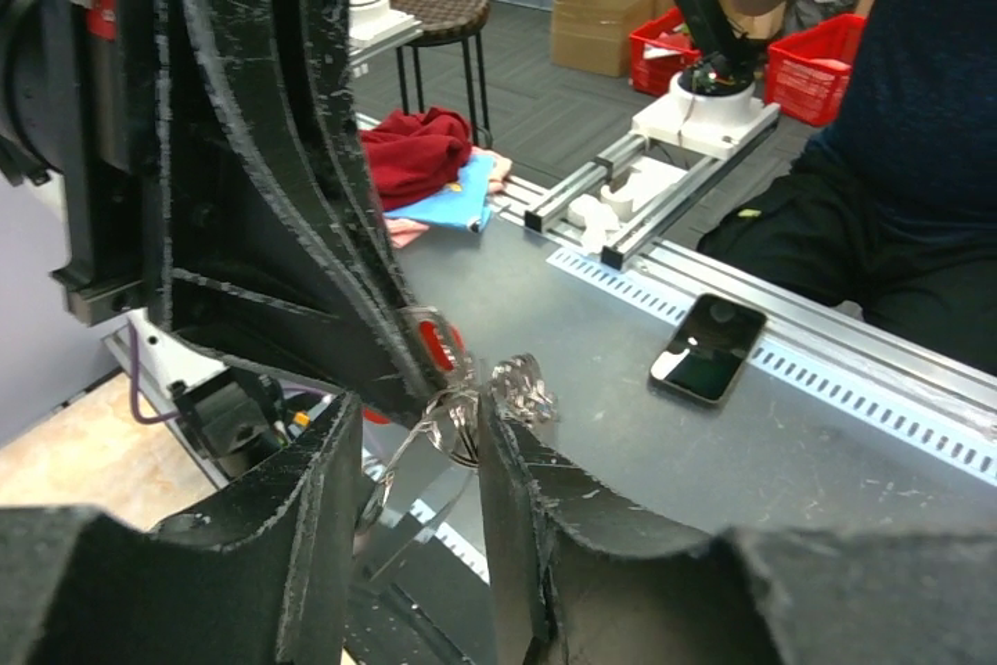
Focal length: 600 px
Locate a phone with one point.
(709, 347)
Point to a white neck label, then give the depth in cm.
I don't see the white neck label anywhere in the frame.
